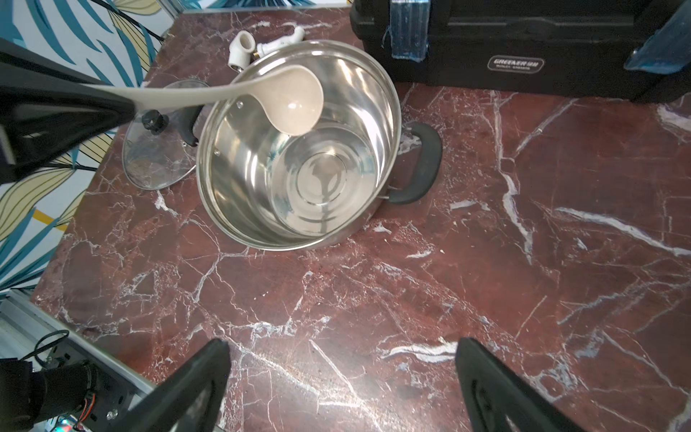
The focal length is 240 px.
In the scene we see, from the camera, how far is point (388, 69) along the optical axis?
379 mm

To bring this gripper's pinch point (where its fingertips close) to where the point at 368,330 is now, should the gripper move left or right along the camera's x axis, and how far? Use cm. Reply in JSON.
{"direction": "right", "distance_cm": 3.8}

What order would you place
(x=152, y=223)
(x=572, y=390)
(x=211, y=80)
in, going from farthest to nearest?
(x=211, y=80), (x=152, y=223), (x=572, y=390)

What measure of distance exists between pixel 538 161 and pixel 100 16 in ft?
2.97

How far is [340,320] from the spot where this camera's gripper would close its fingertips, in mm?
252

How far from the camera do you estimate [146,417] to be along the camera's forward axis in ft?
0.20

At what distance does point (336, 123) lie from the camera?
39.3 centimetres

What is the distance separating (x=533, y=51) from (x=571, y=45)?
33mm

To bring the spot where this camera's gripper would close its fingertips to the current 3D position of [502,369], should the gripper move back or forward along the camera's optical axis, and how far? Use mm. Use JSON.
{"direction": "back", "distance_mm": 20}

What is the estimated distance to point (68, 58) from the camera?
0.51 metres

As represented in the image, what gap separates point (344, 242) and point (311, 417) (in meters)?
0.21

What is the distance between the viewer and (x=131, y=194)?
0.50 meters

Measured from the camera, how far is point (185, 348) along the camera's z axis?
37.7 cm

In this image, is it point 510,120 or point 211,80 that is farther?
point 211,80

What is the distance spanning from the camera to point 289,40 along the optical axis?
18.51 inches

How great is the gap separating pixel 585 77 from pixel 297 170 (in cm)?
39.9

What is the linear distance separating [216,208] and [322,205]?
151 mm

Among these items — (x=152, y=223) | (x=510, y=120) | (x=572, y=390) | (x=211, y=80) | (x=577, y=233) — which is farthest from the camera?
(x=211, y=80)

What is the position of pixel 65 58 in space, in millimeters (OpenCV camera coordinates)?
(-576, -302, 509)

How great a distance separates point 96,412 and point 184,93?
48.3cm

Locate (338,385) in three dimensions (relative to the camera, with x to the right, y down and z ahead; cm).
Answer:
(-0.1, 20.7, 31.1)

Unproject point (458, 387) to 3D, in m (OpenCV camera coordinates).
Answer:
(0.137, 0.189, 0.280)

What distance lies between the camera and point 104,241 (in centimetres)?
48.1

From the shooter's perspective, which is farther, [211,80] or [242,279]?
[211,80]

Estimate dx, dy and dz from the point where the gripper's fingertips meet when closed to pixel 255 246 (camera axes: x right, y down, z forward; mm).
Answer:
(-90, -17, 164)

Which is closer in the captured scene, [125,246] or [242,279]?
[242,279]

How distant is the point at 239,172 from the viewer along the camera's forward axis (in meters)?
0.36
